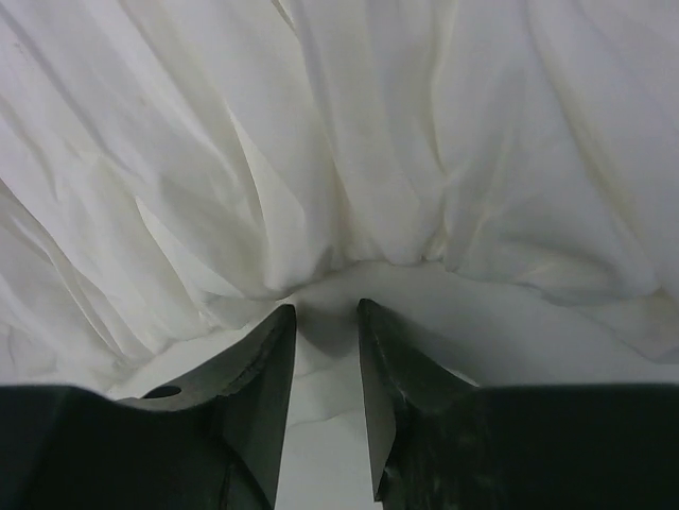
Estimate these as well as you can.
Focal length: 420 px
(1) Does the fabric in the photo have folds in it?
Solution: Yes, it does.
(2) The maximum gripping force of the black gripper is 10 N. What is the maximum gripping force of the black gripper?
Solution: 10 N
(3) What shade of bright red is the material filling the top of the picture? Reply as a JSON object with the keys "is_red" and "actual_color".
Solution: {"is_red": false, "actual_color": "white"}
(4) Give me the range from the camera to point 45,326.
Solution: 20 cm
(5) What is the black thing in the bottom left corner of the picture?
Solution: A gripper finger
